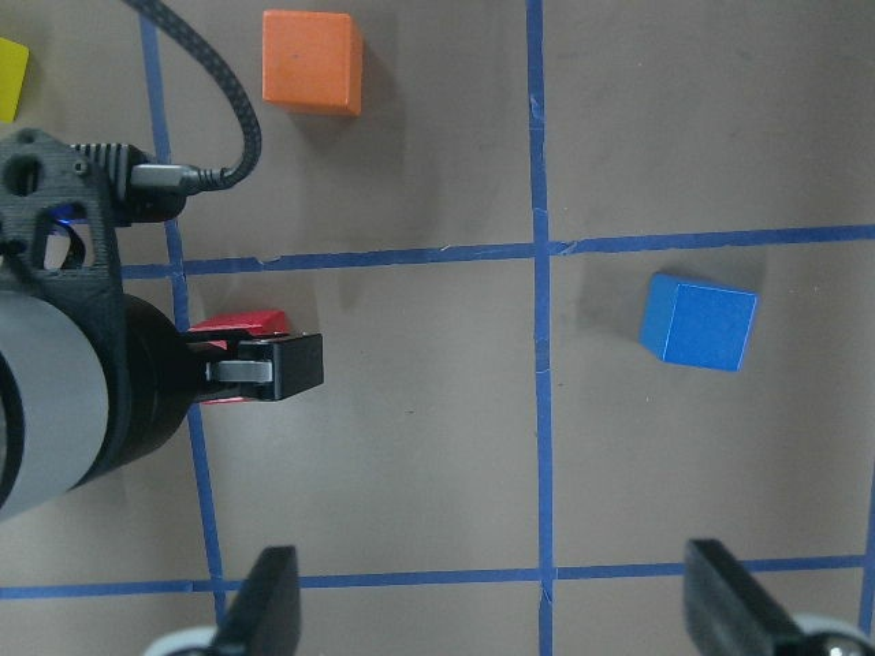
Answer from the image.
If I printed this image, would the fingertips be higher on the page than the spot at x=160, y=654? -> Yep.
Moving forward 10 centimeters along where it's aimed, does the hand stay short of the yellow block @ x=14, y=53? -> Yep
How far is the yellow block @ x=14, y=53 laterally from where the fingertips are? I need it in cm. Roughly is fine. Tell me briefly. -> For the yellow block @ x=14, y=53: 28 centimeters to the left.
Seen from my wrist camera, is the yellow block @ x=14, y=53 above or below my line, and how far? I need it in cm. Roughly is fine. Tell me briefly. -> Just 20 centimeters up.
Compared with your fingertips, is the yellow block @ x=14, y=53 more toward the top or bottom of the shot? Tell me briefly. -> The yellow block @ x=14, y=53 is nearer the top of the shot than the fingertips.
